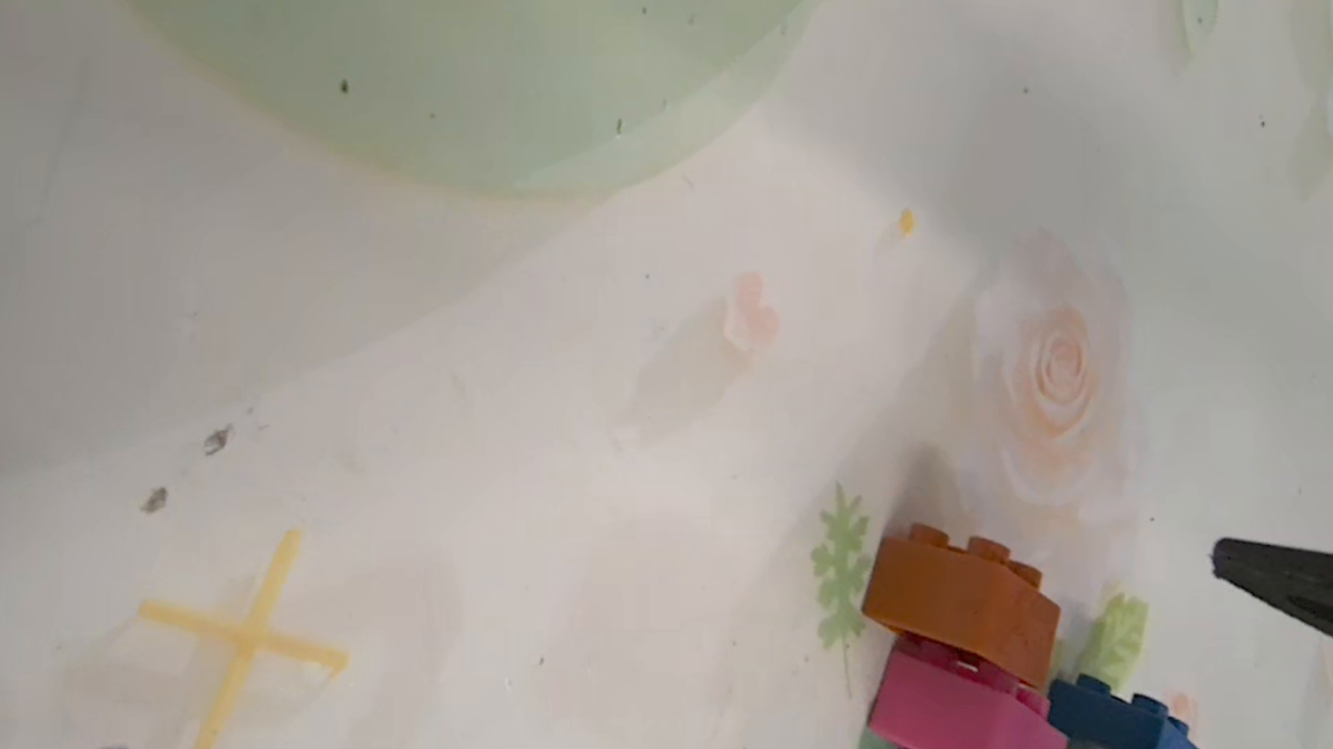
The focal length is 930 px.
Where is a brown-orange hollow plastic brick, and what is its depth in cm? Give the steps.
Pixel: (954, 593)
Endpoints: (951, 647), (993, 541)
Span in the image = sqrt((993 - 951)^2 + (647 - 541)^2) = 114 px
Real span: about 2.5 cm
Depth = focal length * real span / span in the image = 930 * 2.5 / 114 = 20.4 cm
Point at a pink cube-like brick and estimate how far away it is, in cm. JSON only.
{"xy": [954, 719], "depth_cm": 21.8}
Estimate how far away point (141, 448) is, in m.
0.13
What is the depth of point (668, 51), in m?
0.19
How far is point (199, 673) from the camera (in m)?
0.14
